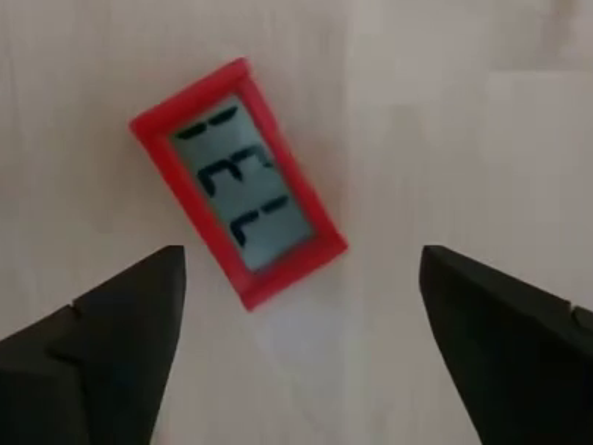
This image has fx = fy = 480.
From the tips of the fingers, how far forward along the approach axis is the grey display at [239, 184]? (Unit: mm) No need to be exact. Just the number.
31
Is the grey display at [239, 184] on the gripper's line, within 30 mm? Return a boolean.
true
